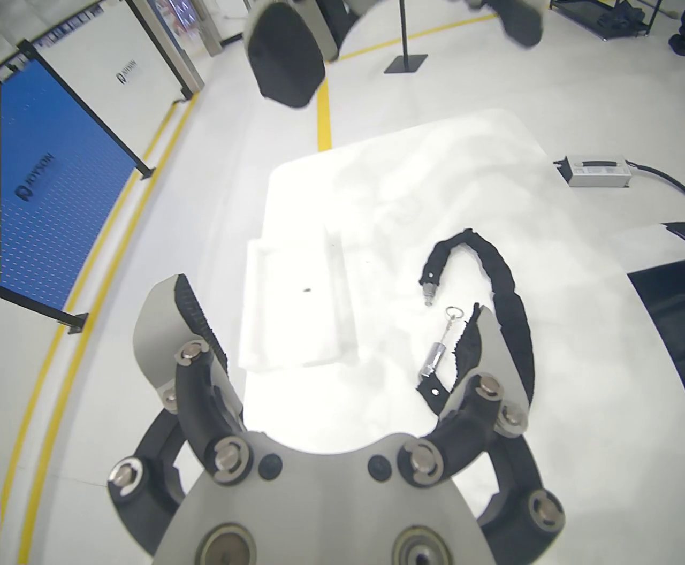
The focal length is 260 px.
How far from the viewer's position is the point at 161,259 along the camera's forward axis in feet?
5.509

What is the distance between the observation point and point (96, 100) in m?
1.938

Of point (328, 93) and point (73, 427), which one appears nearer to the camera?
point (73, 427)

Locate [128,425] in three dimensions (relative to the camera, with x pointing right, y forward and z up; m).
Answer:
(-0.933, 1.139, -0.645)

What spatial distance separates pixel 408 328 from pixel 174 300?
0.355 m

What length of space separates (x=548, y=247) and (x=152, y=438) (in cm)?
52.3

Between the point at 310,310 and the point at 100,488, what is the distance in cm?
141.8

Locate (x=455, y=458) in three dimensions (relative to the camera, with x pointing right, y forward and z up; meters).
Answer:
(0.032, 0.063, -0.043)

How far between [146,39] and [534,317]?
13.462 ft

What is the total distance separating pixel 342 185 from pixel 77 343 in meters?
1.962

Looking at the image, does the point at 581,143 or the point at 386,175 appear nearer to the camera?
the point at 386,175

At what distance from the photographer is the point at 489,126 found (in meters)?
0.541

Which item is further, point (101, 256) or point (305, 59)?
point (101, 256)

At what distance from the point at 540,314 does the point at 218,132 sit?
2862 mm

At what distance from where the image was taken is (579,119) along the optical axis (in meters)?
1.282

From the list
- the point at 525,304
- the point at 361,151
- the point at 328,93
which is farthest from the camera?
the point at 328,93

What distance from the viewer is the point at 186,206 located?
6.255ft

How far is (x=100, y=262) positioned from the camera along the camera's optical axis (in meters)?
1.897

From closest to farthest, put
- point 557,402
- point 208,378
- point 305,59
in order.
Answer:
point 208,378 < point 305,59 < point 557,402

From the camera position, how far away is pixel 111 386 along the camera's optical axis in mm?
1284

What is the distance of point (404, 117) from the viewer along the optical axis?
5.540 feet

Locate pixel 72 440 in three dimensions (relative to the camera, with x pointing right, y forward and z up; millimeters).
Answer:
(-1304, 1186, -783)

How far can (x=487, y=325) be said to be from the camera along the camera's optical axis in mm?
102
